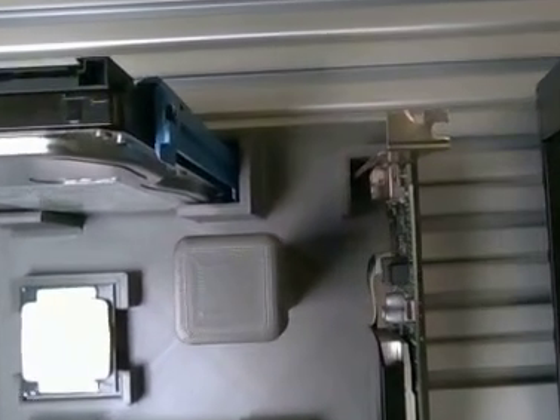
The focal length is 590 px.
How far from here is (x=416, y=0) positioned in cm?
30.5

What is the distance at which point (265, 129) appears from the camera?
0.304m

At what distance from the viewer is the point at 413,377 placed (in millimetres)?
209

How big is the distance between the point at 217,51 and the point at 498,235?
0.176 m

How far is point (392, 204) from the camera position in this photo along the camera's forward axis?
24.2cm

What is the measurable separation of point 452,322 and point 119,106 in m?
0.202

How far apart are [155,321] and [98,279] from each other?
34mm

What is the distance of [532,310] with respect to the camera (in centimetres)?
28.3

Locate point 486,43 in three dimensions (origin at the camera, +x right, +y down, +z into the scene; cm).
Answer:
(10.8, -8.7, 29.8)

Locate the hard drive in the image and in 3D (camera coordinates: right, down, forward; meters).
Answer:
(9, 140), at (-0.069, -0.018, 0.160)

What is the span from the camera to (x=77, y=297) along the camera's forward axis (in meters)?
0.294

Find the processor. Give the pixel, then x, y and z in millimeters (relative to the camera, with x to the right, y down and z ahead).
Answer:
(69,342), at (-100, 64, 291)

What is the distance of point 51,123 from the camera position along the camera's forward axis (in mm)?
157

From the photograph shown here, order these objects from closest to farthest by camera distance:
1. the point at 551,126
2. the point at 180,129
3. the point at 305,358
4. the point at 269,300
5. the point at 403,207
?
the point at 269,300
the point at 180,129
the point at 403,207
the point at 551,126
the point at 305,358

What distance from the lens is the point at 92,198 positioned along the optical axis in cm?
24.3

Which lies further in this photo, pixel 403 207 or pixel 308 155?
pixel 308 155

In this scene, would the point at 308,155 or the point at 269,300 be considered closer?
the point at 269,300

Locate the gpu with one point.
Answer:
[400, 356]

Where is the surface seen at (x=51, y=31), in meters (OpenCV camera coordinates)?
(-0.121, -0.095, 0.330)

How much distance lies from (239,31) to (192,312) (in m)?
0.200
